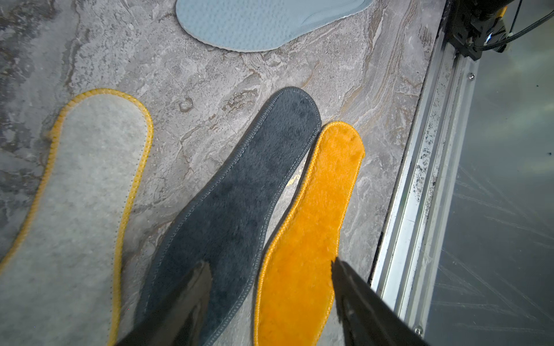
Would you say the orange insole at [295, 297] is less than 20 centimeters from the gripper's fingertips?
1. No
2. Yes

2

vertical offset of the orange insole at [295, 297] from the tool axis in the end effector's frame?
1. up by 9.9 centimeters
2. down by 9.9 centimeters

2

